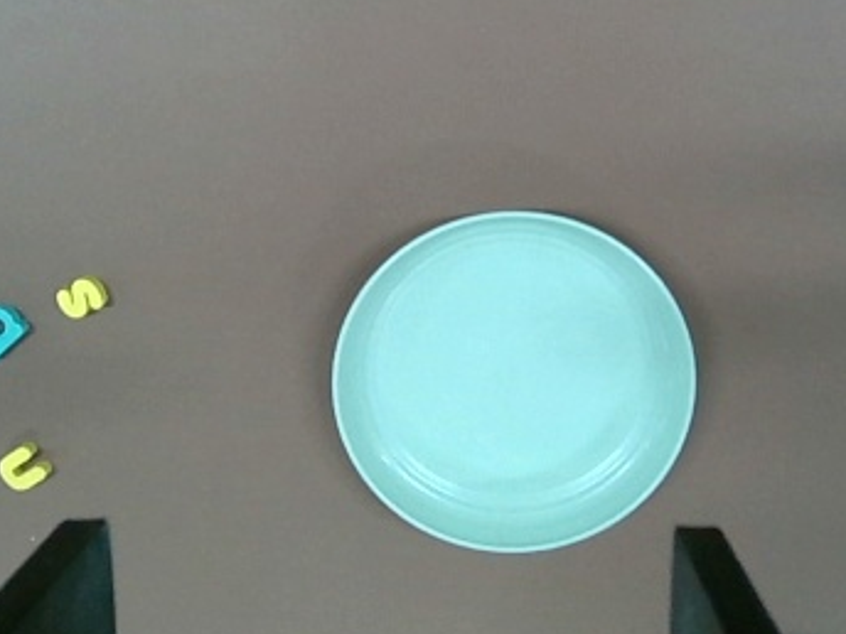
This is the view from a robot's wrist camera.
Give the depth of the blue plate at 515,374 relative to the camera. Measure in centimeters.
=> Approximately 53.8 cm.
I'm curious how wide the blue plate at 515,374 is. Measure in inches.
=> About 7.7 in across.
